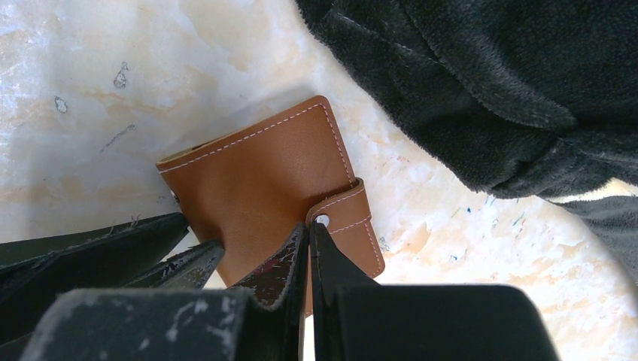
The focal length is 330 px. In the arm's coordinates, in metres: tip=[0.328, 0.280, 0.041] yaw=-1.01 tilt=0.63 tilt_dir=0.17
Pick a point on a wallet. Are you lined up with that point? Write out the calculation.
Wallet: at (264, 180)
Spot straight below the gripper: (299, 209)
Gap right in the picture ≈ -0.019 m
Gap up in the picture ≈ 0.022 m
Picture right, in the arm's axes = (cos(yaw), sin(yaw)) = (cos(-1.01), sin(-1.01)) = (0.532, -0.847)
Picture up, in the arm's axes = (-sin(yaw), cos(yaw)) = (0.847, 0.532)
Move = gap right * picture right + gap up * picture up = -0.019 * (0.532, -0.847) + 0.022 * (0.847, 0.532) = (0.009, 0.028) m
Goal = tip + move = (0.328, 0.280) + (0.009, 0.028) = (0.337, 0.308) m
Length of the move = sqrt(0.009^2 + 0.028^2) = 0.029 m
Lined up (within 0.02 m)? 0.029 >= 0.02, so no
